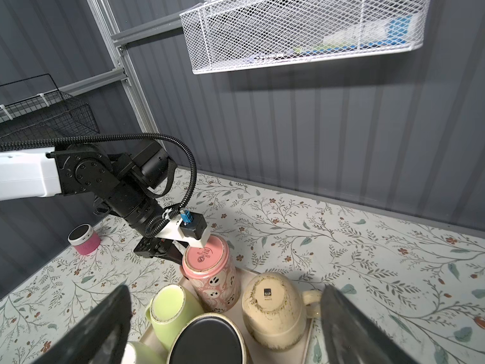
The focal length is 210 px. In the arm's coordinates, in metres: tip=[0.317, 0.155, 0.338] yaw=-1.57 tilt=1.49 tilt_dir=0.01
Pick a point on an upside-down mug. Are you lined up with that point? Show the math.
Upside-down mug: pixel (210, 280)
Where the gripper would land if lowered straight down: below the image
Error right in the image ≈ -0.076 m
Error up in the image ≈ 0.166 m
Image right, in the arm's axes = (cos(yaw), sin(yaw)) = (cos(-1.57), sin(-1.57)) = (0.001, -1.000)
Image up, in the arm's axes = (-sin(yaw), cos(yaw)) = (1.000, 0.001)
Move = error right · image right + error up · image up = -0.076 · (0.001, -1.000) + 0.166 · (1.000, 0.001) = (0.166, 0.076) m
New position = tip + move = (0.317, 0.155) + (0.166, 0.076) = (0.483, 0.231) m
Distance to move = √(0.166² + 0.076²) = 0.183 m
Lined up (within 0.02 m)? 0.183 ≥ 0.02, so no
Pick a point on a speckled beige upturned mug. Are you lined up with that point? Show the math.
Speckled beige upturned mug: pixel (272, 307)
Where the gripper would land if lowered straight down: below the image
Error right in the image ≈ 0.019 m
Error up in the image ≈ 0.118 m
Image right, in the arm's axes = (cos(yaw), sin(yaw)) = (cos(-1.57), sin(-1.57)) = (0.001, -1.000)
Image up, in the arm's axes = (-sin(yaw), cos(yaw)) = (1.000, 0.001)
Move = error right · image right + error up · image up = 0.019 · (0.001, -1.000) + 0.118 · (1.000, 0.001) = (0.118, -0.019) m
New position = tip + move = (0.317, 0.155) + (0.118, -0.019) = (0.435, 0.136) m
Distance to move = √(0.118² + (-0.019)²) = 0.120 m
Lined up (within 0.02 m)? 0.120 ≥ 0.02, so no
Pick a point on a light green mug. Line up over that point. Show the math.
Light green mug: pixel (167, 307)
Where the gripper would land if lowered straight down: below the image
Error right in the image ≈ -0.141 m
Error up in the image ≈ 0.132 m
Image right, in the arm's axes = (cos(yaw), sin(yaw)) = (cos(-1.57), sin(-1.57)) = (0.001, -1.000)
Image up, in the arm's axes = (-sin(yaw), cos(yaw)) = (1.000, 0.001)
Move = error right · image right + error up · image up = -0.141 · (0.001, -1.000) + 0.132 · (1.000, 0.001) = (0.132, 0.141) m
New position = tip + move = (0.317, 0.155) + (0.132, 0.141) = (0.449, 0.296) m
Distance to move = √(0.132² + 0.141²) = 0.193 m
Lined up before moving (within 0.02 m)? 0.193 ≥ 0.02, so no
